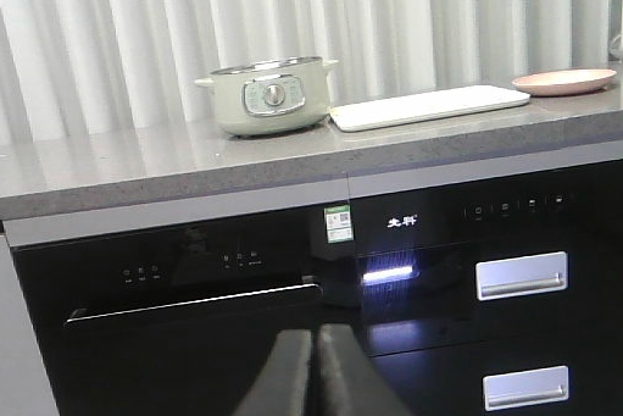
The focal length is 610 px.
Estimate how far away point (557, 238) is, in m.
1.077
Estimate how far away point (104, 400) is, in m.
1.095
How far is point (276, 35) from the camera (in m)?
1.545
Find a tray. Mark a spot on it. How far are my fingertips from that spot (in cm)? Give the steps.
Where the fingertips would meet: pixel (311, 368), depth ≈ 12.0 cm
Tray: pixel (428, 105), depth ≈ 125.2 cm
Forward = object depth − fingertip depth = 125.2 − 12.0 = 113.2 cm
Right of the fingertips ≈ 24.5 cm
Down from the fingertips ≈ -26.1 cm
Distance = √(forward² + right² + down²) = √(113.2² + 24.5² + (-26.1)²) = 118.7 cm
